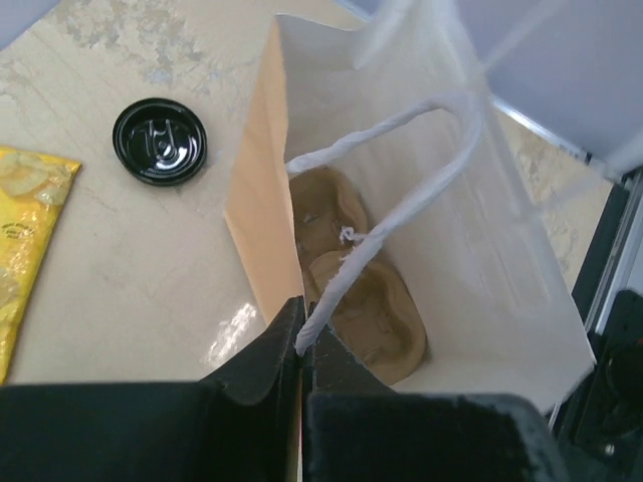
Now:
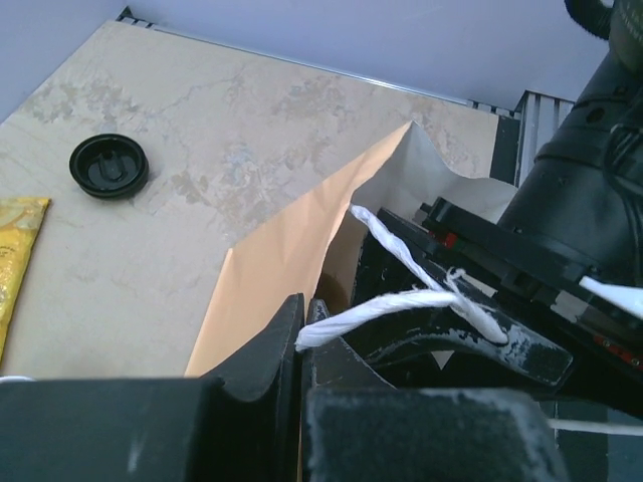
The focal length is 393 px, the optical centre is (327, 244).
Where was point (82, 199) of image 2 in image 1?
[119, 171]
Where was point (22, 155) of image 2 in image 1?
[49, 87]
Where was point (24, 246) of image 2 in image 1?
[45, 227]
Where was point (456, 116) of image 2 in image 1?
[567, 172]
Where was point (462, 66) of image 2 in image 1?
[595, 112]
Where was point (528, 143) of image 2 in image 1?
[636, 229]
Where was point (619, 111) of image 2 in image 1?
moved
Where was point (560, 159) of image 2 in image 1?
moved
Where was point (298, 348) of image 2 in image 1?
on the gripper
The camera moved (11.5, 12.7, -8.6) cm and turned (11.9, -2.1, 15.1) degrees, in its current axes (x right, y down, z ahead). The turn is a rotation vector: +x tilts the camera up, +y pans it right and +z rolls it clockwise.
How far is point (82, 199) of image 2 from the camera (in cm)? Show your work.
Same point in image 1: (119, 171)
Lens distortion: small
Without the rotation = (119, 171) rotated by (-11.9, 2.1, -15.1) degrees = (137, 307)
Disparity in y = 307 - 199 = 108 px
Pixels from centre = 307 - 244 = 63 px
Depth = (focal length * move down - pixels from centre * move ahead) / disparity = (393 * 12.7 - 63 * (-8.6)) / 108 = (4991.1 - (-541.8)) / 108 = 5532.9 / 108 = 51.2 cm
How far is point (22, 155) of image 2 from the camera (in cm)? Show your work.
Same point in image 1: (49, 87)
Lens distortion: small
Without the rotation = (49, 87) rotated by (-11.9, 2.1, -15.1) degrees = (61, 247)
Disparity in y = 247 - 155 = 92 px
Pixels from centre = 247 - 244 = 3 px
Depth = (focal length * move down - pixels from centre * move ahead) / disparity = (393 * 12.7 - 3 * (-8.6)) / 92 = (4991.1 - (-25.8)) / 92 = 5016.9 / 92 = 54.5 cm
